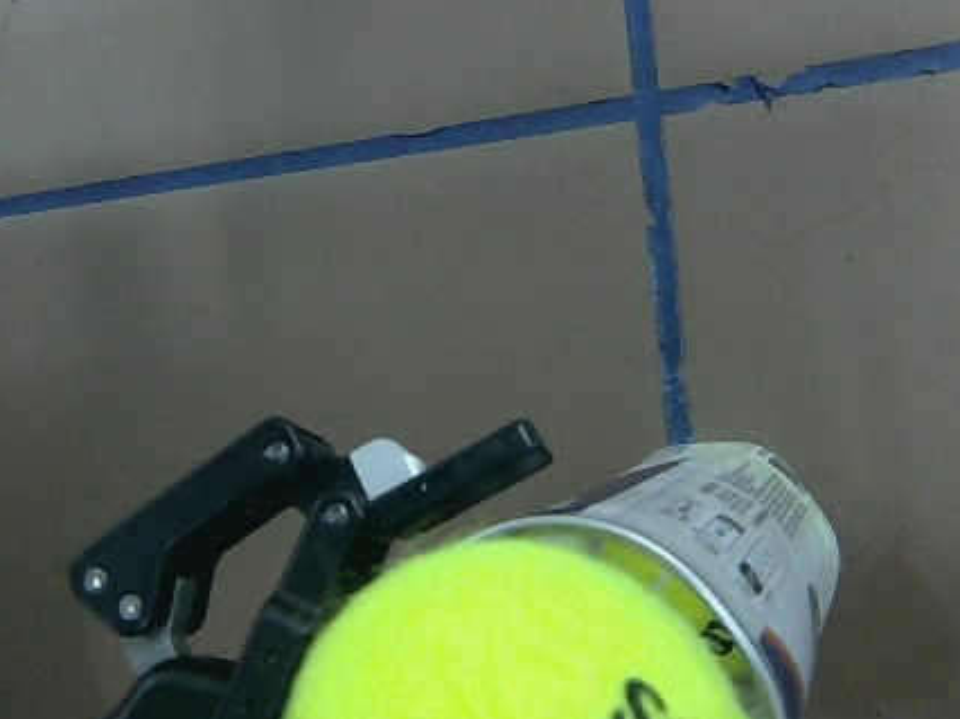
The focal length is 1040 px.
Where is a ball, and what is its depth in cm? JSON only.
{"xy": [494, 652], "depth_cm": 12.6}
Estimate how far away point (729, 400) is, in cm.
38.3
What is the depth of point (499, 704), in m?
0.12
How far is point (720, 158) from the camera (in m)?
0.39
